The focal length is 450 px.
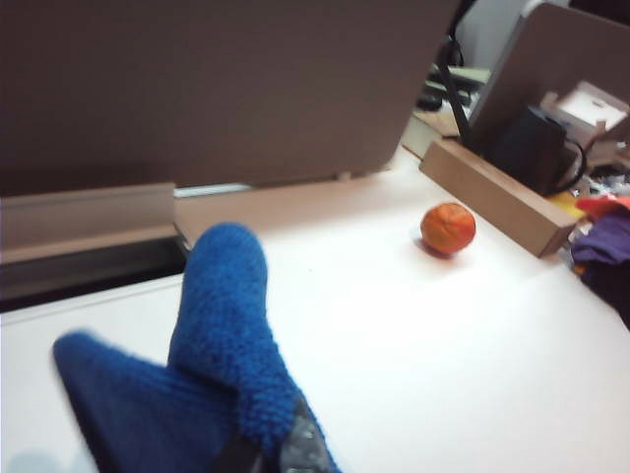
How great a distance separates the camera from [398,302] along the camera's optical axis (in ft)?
1.80

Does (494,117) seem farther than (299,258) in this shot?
Yes

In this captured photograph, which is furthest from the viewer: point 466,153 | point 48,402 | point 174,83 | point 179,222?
point 466,153

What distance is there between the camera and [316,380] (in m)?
0.42

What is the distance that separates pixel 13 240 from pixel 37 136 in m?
0.11

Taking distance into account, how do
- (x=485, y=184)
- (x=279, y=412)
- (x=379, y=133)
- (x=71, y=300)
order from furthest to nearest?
1. (x=485, y=184)
2. (x=379, y=133)
3. (x=71, y=300)
4. (x=279, y=412)

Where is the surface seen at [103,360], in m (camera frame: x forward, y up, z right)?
(0.144, -0.039, -0.070)

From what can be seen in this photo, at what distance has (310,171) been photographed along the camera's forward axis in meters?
0.69

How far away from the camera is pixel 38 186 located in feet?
1.51

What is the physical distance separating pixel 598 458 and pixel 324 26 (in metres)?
0.55

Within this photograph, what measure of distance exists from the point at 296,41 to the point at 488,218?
0.47 metres

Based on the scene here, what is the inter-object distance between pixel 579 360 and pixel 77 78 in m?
0.64

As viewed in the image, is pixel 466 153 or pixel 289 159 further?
pixel 466 153

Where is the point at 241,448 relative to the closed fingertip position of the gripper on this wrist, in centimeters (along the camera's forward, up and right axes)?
(-1.5, 0.0, -0.5)

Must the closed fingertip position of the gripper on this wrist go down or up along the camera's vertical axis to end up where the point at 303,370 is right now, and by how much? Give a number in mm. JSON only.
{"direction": "down", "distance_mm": 89}

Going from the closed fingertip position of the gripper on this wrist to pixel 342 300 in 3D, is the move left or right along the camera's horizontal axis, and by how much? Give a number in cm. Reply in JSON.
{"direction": "right", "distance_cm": 3.1}

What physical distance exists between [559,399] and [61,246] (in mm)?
560

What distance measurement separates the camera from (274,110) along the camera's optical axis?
0.57 meters

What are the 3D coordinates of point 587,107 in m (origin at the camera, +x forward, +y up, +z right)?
(0.877, 0.253, 0.515)

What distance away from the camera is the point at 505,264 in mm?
695

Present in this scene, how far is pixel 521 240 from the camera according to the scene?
2.493ft

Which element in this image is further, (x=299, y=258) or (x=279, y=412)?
(x=299, y=258)

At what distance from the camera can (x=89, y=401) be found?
5.90 inches

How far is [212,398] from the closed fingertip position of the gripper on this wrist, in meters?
0.03

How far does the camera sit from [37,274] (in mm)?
435

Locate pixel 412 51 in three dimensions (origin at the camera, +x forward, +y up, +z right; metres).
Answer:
(0.649, 0.269, 0.129)

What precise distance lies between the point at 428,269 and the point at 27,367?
1.548 feet
